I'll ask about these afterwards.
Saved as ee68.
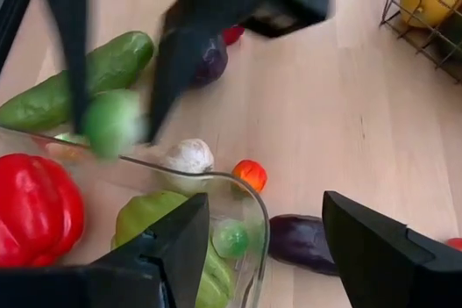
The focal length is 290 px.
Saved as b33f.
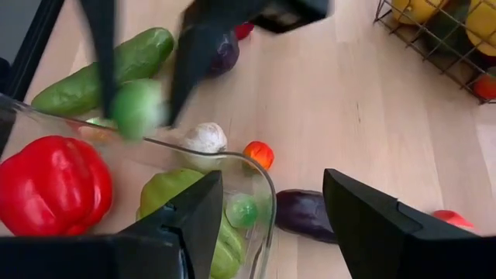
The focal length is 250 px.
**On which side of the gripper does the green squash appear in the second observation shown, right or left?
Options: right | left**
left

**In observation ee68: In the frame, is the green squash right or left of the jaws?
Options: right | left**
left

